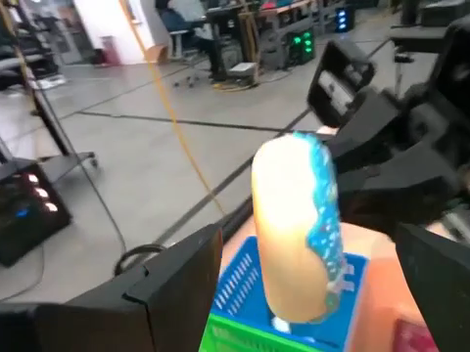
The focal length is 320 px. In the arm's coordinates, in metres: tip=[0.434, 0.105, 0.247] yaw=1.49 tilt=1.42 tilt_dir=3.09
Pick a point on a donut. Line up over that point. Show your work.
Donut: at (297, 240)
Going straight down, the gripper lands at: (309, 234)
Error right in the picture ≈ -0.003 m
Error up in the picture ≈ -0.007 m
Picture right, in the arm's axes = (cos(yaw), sin(yaw)) = (cos(1.49), sin(1.49)) = (0.081, 0.997)
Picture up, in the arm's axes = (-sin(yaw), cos(yaw)) = (-0.997, 0.081)
Move = error right * picture right + error up * picture up = -0.003 * (0.081, 0.997) + (-0.007) * (-0.997, 0.081) = (0.007, -0.004) m
New position = tip + move = (0.434, 0.105) + (0.007, -0.004) = (0.441, 0.101) m
Distance to move = sqrt(0.007^2 + (-0.004)^2) = 0.008 m
Lined up to begin with (within 0.02 m)? 0.008 < 0.02, so yes
